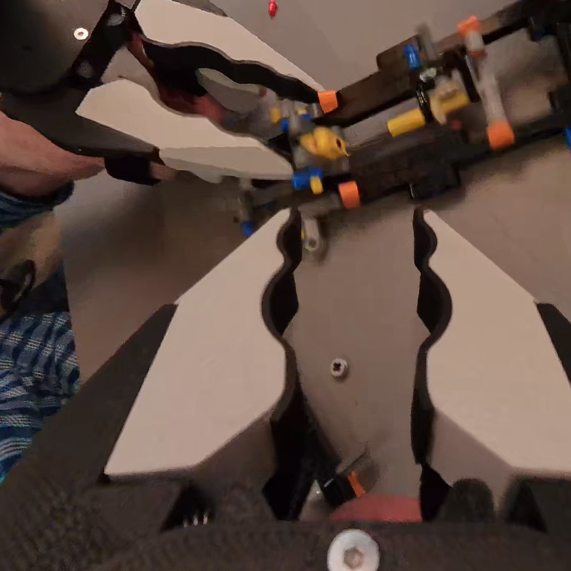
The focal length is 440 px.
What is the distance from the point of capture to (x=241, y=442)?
0.229 ft

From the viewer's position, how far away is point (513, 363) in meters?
0.074

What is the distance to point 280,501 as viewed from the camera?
0.195 m

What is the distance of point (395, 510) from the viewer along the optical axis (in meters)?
0.165

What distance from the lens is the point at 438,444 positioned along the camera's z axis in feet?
0.232

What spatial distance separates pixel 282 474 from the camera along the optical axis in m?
0.194

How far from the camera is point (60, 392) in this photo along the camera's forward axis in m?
0.358
